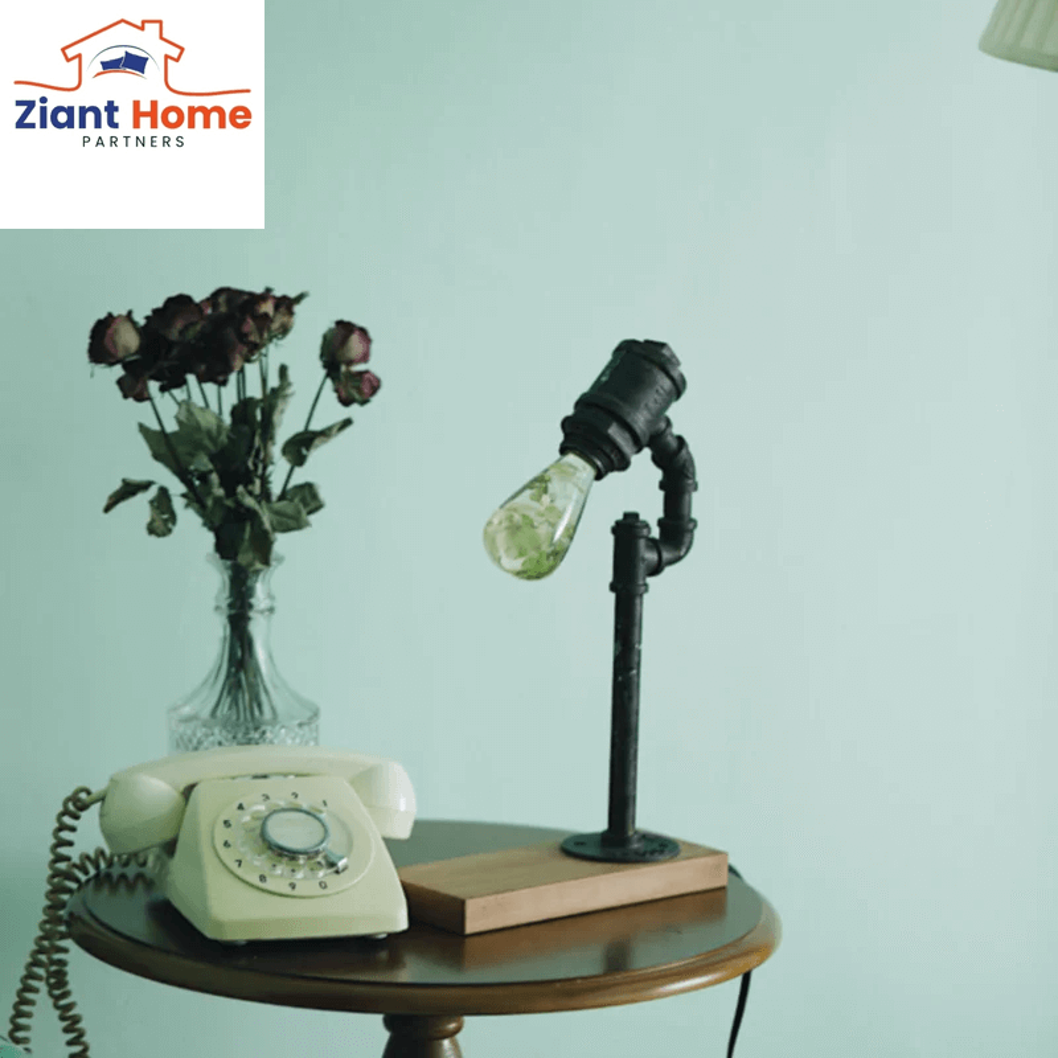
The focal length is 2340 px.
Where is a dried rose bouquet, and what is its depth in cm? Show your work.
Location: (247, 422)
Edge pixels: (192, 298), (269, 562)
Size in pixels = √((269 - 192)² + (562 - 298)²) = 275 px
Real size ≈ 22.6 cm
Distance from the camera = focal length · real size / size in pixels = 2340 · 22.6 / 275 = 192.3 cm
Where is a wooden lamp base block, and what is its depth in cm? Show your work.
Location: (545, 886)
Edge pixels: (407, 897), (725, 870)
Size in pixels = √((725 - 407)² + (897 - 870)²) = 319 px
Real size ≈ 23.2 cm
Distance from the camera = focal length · real size / size in pixels = 2340 · 23.2 / 319 = 170.2 cm
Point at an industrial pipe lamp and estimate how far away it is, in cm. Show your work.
Location: (635, 550)
Edge pixels: (611, 860), (623, 344)
Size in pixels = √((623 - 611)² + (860 - 344)²) = 516 px
Real size ≈ 38.8 cm
Distance from the camera = focal length · real size / size in pixels = 2340 · 38.8 / 516 = 176.0 cm
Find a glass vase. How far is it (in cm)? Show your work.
Location: (242, 676)
Edge pixels: (242, 745), (245, 568)
Size in pixels = √((245 - 242)² + (745 - 568)²) = 177 px
Real size ≈ 14.7 cm
Distance from the camera = focal length · real size / size in pixels = 2340 · 14.7 / 177 = 194.3 cm
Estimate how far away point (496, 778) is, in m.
2.305
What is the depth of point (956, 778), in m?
2.448
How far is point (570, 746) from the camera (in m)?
2.326
